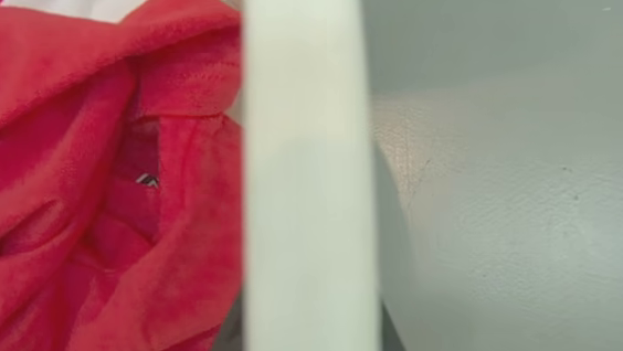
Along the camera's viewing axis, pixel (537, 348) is 239 mm out.
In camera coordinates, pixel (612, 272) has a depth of 236 mm.
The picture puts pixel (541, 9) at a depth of 261 mm.
